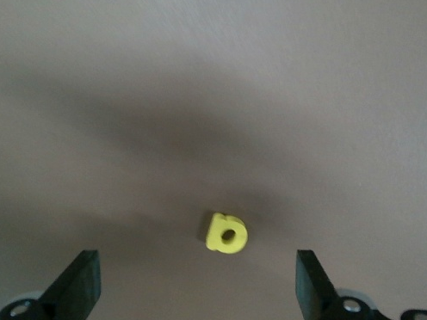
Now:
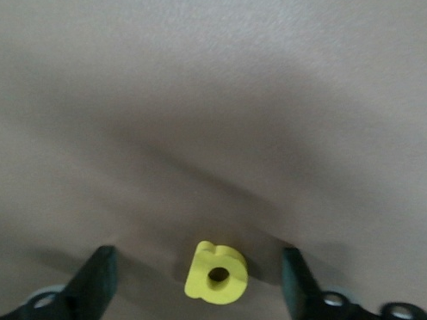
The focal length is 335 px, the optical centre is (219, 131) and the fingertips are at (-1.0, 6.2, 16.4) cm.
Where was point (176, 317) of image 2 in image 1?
[200, 264]
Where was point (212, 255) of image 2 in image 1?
[223, 221]
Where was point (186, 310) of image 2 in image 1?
[207, 258]
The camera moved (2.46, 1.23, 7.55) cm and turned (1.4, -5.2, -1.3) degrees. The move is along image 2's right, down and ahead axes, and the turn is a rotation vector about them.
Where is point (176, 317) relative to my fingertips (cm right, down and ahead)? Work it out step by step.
In image 1: (200, 264)
Lens distortion: small
Corrected for the turn = (200, 264) rotated by (-1.4, 5.2, 1.3) degrees = (227, 273)
Disparity in x = 227 - 176 = 51 px
Pixels from centre = 227 - 219 = 8 px
Depth = (focal length * move right - pixels from centre * move ahead) / disparity = (335 * 2.46 - 8 * 7.55) / 51 = (824.1 - 60.4) / 51 = 763.7 / 51 = 15.0 cm
Right of the camera ≈ -1.9 cm
Down from the camera ≈ 8.5 cm
Offset = (right, down, depth) - fingertips = (-1.9, 8.5, 15.0) - (-1.0, 6.2, 16.4) = (-0.9, 2.3, -1.4) cm
Is that point where the fingertips would close? no
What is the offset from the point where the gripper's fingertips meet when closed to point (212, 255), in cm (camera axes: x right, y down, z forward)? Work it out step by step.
In image 1: (223, 221)
Lens distortion: small
Corrected for the turn = (223, 221) rotated by (-1.4, 5.2, 1.3) degrees = (251, 231)
Disparity in x = 251 - 212 = 39 px
Pixels from centre = 251 - 219 = 32 px
Depth = (focal length * move right - pixels from centre * move ahead) / disparity = (335 * 2.46 - 32 * 7.55) / 39 = (824.1 - 241.6) / 39 = 582.5 / 39 = 14.9 cm
Right of the camera = (x - centre x) * depth / focal length = (212 - 219) * 14.9 / 335 = -0.3 cm
Down from the camera = (y - centre y) * depth / focal length = (255 - 131) * 14.9 / 335 = 5.5 cm
Offset = (right, down, depth) - fingertips = (-0.3, 5.5, 14.9) - (-1.0, 6.2, 16.4) = (0.7, -0.7, -1.5) cm
Is that point where the fingertips would close? yes
